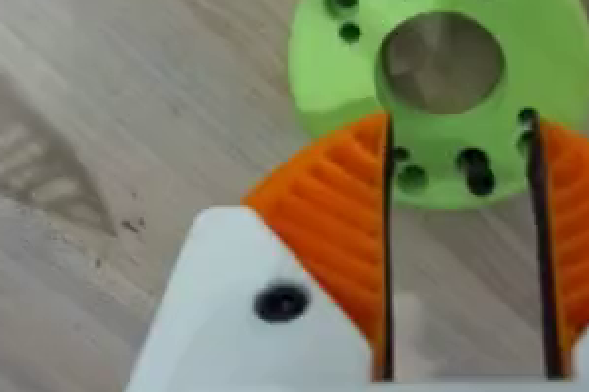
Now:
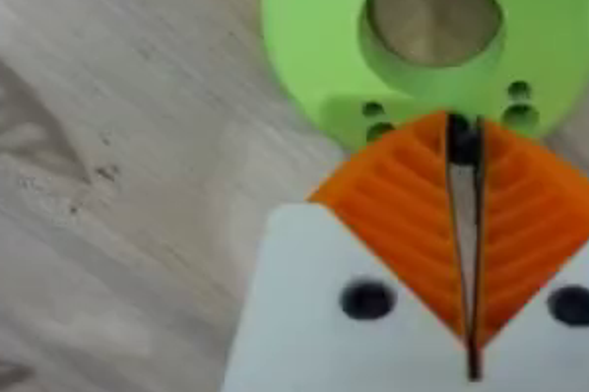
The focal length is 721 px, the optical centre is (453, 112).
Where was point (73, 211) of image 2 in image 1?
[98, 265]
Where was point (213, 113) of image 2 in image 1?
[235, 165]
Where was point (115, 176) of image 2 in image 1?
[140, 228]
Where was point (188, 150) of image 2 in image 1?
[210, 202]
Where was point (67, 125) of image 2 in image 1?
[99, 179]
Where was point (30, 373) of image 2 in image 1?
out of view
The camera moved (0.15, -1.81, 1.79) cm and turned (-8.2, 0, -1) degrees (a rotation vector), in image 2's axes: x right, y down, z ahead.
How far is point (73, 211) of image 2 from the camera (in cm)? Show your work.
Match in image 1: (98, 265)
Lens distortion: small
Without the rotation = (98, 265) rotated by (8.2, 0, 1) degrees = (103, 154)
Parallax in y = 154 - 211 = -57 px
Pixels from centre = 154 - 112 = 42 px
Depth = (focal length × move down - pixels from centre × move ahead) / parallax = (721 × (-1.81) - 42 × 1.79) / (-57) = (-1305.01 - 75.18) / (-57) = -1380.19 / (-57) = 24.2 cm
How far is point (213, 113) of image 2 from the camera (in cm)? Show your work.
Match in image 1: (235, 165)
Lens distortion: small
Without the rotation = (235, 165) rotated by (8.2, 0, 1) degrees = (235, 58)
Parallax in y = 58 - 113 = -55 px
Pixels from centre = 58 - 112 = -54 px
Depth = (focal length × move down - pixels from centre × move ahead) / parallax = (721 × (-1.81) - (-54) × 1.79) / (-55) = (-1305.01 - (-96.66)) / (-55) = -1208.35 / (-55) = 22.0 cm
